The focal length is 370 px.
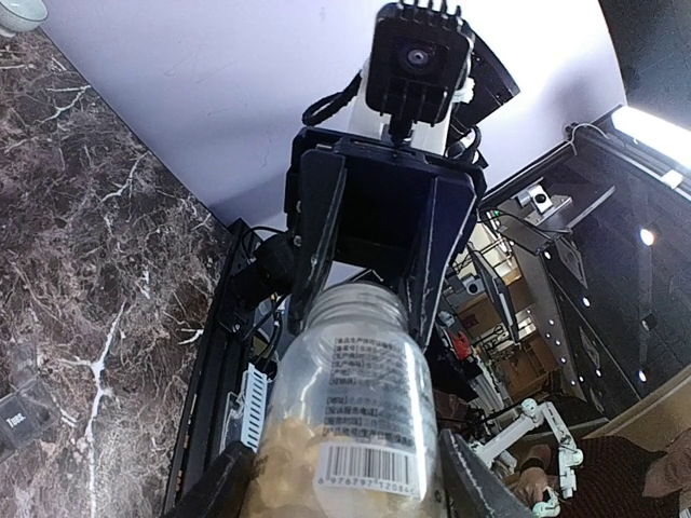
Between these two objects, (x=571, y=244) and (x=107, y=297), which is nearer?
(x=107, y=297)

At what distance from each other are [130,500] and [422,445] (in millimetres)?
323

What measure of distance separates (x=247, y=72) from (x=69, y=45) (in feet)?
1.283

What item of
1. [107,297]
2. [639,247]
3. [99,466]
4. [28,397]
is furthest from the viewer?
[639,247]

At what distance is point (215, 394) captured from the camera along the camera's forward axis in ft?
1.425

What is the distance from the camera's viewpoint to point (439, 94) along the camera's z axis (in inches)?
5.18

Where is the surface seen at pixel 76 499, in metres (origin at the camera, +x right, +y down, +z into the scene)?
(-0.216, 0.198, 0.210)

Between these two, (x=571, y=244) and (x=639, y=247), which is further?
(x=571, y=244)

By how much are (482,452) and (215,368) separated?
0.842 metres

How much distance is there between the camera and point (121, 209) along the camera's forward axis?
46.1cm

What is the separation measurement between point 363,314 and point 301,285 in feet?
0.089

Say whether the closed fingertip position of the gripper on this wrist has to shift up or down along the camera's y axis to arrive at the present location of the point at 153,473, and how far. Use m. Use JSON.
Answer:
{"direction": "down", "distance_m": 0.156}

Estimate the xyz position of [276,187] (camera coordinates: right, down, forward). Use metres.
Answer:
(-0.120, -0.149, 0.737)

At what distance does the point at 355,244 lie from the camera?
0.201 meters

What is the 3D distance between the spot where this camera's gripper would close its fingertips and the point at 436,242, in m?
0.090

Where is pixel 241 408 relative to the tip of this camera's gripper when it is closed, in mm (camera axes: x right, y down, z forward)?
(-128, 142, 362)

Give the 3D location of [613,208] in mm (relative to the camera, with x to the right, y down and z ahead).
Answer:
(3215, -598, 3430)

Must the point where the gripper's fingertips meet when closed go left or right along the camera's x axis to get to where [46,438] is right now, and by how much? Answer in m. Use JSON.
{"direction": "left", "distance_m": 0.246}

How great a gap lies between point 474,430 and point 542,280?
360.6cm

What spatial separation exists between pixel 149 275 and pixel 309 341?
0.418 metres

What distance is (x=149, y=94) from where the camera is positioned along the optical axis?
605 millimetres

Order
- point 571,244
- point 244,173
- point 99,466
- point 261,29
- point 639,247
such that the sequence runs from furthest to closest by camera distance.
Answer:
point 571,244 → point 639,247 → point 244,173 → point 261,29 → point 99,466

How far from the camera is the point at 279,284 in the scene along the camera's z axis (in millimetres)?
550

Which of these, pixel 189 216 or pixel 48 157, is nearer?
pixel 48 157

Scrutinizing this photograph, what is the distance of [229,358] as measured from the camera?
49.9cm

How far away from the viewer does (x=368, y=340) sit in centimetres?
10.4

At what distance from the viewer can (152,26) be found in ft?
1.756
